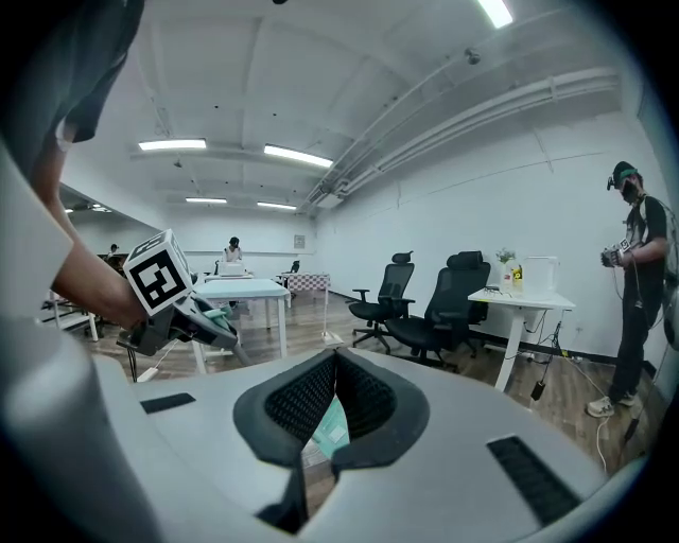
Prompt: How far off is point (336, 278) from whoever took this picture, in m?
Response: 5.031

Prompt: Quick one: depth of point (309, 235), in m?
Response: 6.274

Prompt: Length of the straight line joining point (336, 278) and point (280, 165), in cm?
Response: 349.5

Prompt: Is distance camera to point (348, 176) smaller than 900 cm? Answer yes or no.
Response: Yes.

